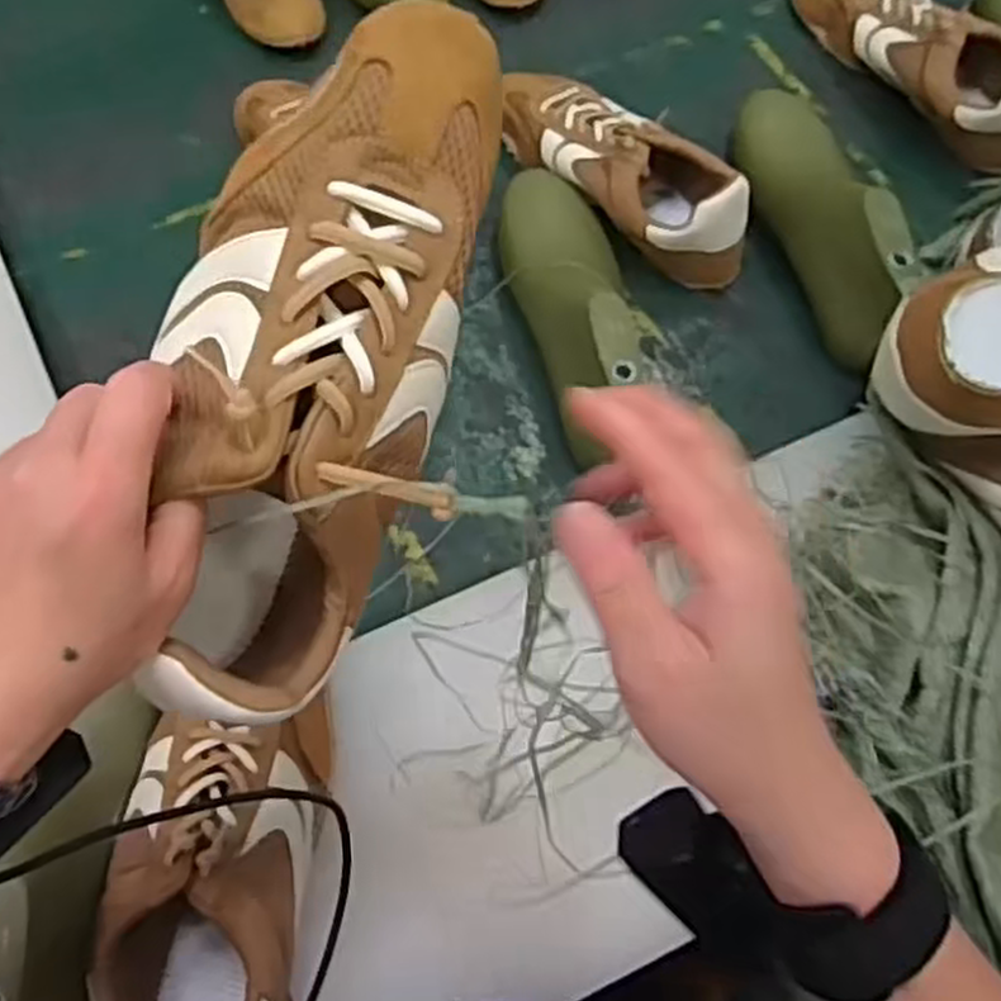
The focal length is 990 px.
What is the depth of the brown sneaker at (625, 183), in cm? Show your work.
Edges: (503, 104), (744, 247)
Physical span across the line of sight ≈ 23.1 cm
Span in the image = √((744 - 503)² + (247 - 104)²) = 280 px
Depth = focal length · physical span / span in the image = 990 · 23.1 / 280 = 81.7 cm
